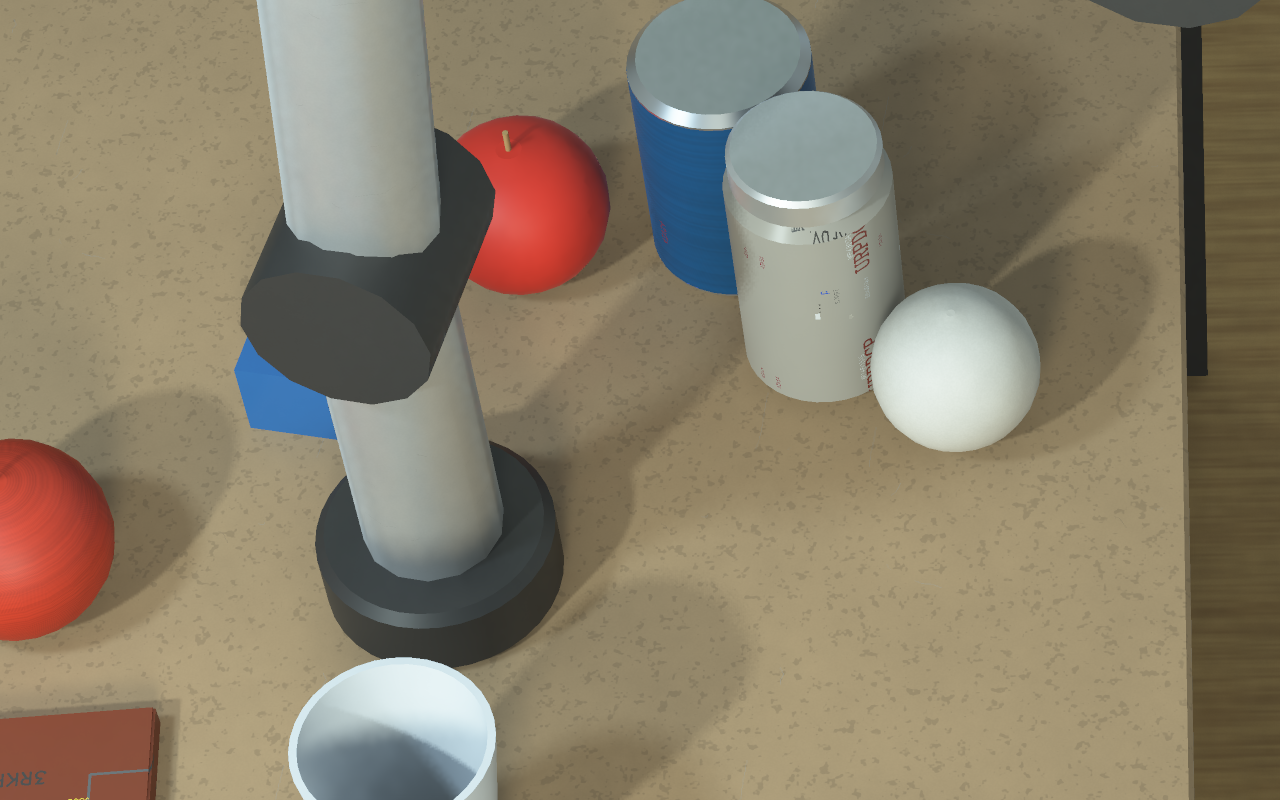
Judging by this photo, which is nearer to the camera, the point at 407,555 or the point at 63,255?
the point at 407,555

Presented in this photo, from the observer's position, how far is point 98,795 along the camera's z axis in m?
1.695

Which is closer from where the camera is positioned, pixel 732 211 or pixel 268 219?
pixel 732 211

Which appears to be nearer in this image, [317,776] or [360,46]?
[360,46]

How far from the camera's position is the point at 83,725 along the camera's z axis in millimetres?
1716

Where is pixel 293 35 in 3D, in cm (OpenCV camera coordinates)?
(-11.5, -12.1, 147.5)

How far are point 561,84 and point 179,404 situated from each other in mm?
226

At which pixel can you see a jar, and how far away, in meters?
(812,242), 1.706 meters

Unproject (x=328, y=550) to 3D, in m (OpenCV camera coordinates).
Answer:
(-0.121, 0.058, 1.725)

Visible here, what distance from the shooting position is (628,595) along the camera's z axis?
5.707 ft

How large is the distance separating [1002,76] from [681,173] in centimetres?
18.7

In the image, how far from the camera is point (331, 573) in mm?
1720

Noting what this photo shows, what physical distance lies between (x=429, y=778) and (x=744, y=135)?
0.277 m

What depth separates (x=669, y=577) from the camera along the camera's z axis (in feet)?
5.718

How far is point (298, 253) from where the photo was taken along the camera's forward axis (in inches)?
61.58

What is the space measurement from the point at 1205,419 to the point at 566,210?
3.194 ft

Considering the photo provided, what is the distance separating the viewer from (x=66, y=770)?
1.704 meters

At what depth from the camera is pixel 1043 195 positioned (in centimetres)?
184.5
